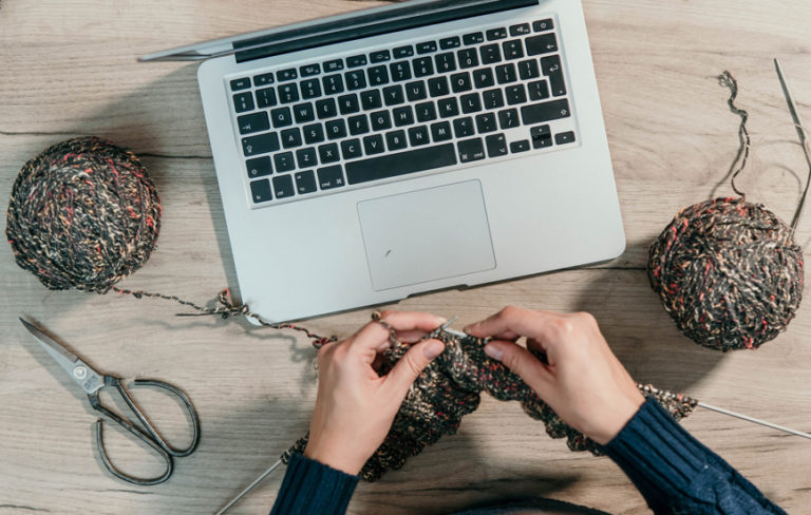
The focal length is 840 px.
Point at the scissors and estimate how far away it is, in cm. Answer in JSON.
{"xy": [128, 424], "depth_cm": 73.5}
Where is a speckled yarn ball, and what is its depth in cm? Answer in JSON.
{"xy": [728, 273], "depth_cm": 62.2}
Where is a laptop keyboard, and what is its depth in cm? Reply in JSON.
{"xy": [402, 110], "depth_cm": 70.2}
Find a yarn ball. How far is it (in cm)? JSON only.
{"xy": [82, 215], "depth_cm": 64.2}
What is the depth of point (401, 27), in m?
0.703
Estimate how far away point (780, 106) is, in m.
0.726
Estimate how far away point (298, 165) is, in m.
0.704
